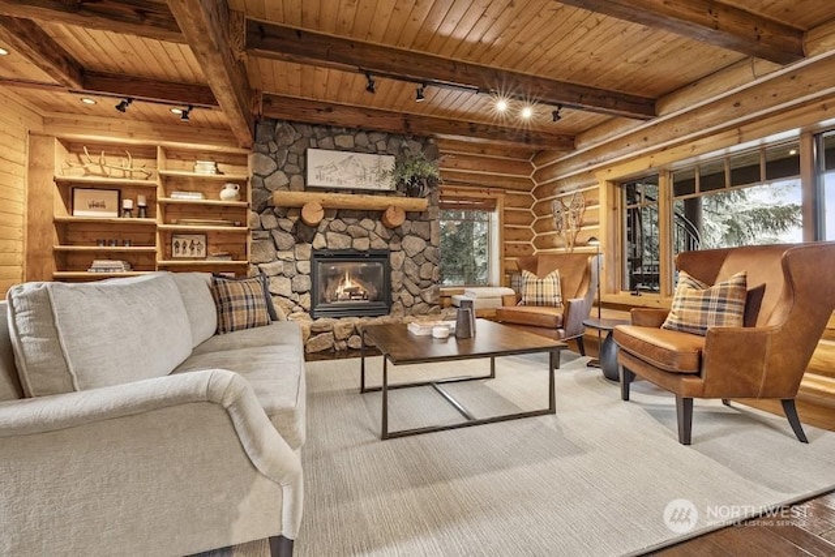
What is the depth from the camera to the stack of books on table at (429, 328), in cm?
262.9
